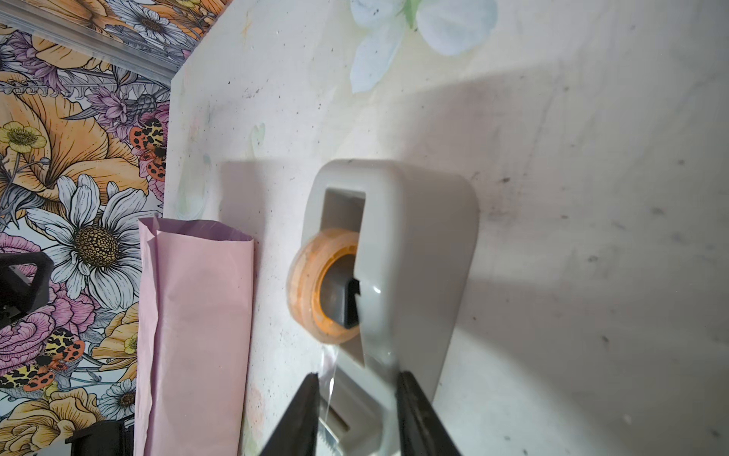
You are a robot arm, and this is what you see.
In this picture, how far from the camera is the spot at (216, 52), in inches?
roughly 14.9 inches

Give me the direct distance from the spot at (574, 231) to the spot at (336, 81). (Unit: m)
roughly 0.162 metres

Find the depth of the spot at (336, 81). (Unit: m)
roughly 0.176 metres

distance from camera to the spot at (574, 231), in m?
roughly 0.085 metres

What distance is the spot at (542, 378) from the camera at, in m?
roughly 0.090 metres

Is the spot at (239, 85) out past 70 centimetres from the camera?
no

